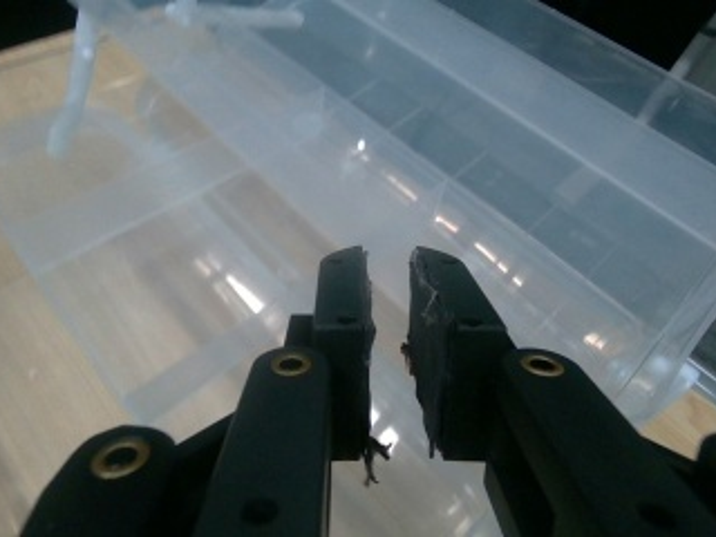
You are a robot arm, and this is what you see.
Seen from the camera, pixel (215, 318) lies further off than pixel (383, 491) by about 1.9 inches.
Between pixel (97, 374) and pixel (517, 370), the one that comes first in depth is pixel (517, 370).
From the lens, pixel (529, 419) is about 2.5 inches away.
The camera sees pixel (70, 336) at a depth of 11.6 inches.
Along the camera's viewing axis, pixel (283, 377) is 2.7 inches out.
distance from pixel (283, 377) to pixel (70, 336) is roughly 11.2 inches
